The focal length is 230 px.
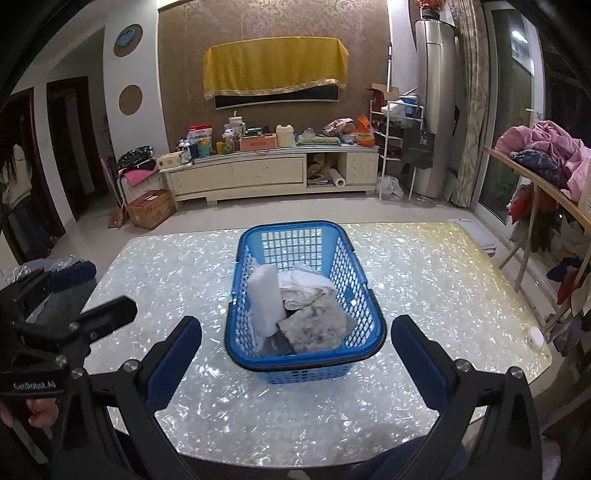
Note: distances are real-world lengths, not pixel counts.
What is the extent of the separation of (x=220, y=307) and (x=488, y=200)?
225.9cm

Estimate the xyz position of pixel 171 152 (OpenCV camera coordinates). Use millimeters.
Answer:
(-1192, -942, 1769)

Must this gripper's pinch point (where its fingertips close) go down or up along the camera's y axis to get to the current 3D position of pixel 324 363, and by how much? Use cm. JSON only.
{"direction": "down", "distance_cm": 7.5}

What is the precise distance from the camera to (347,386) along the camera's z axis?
0.962 ft

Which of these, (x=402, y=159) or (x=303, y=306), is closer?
(x=303, y=306)

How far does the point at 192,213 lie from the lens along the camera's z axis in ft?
5.473

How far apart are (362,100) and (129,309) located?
6.879 feet

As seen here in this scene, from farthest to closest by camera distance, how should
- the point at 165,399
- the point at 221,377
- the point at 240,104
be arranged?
the point at 240,104
the point at 221,377
the point at 165,399

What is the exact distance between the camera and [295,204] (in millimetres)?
1699

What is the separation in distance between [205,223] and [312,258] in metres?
1.317

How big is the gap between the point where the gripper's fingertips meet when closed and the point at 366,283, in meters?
0.184

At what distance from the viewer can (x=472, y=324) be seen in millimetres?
348

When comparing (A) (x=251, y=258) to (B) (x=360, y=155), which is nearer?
(A) (x=251, y=258)

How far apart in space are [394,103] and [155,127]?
6.739ft

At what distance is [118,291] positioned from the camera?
1.480 feet

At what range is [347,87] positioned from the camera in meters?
1.507

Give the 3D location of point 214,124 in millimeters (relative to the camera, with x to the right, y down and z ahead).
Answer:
(-718, -1107, 1657)

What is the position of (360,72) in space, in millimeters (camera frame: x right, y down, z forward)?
(538, -1509, 1419)

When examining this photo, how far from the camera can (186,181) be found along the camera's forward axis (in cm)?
160.0

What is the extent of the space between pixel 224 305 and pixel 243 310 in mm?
164

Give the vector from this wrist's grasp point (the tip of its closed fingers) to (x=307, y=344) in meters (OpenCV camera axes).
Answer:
(0.013, 0.087, 0.154)

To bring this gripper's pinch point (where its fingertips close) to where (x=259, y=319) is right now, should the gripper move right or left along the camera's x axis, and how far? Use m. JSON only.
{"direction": "left", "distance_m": 0.052}

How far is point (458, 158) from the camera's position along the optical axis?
1.537 meters

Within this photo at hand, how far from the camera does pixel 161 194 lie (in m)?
1.549

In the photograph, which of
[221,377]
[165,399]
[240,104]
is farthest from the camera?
[240,104]

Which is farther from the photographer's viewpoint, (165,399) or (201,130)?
(201,130)

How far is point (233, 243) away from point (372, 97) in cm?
182.2
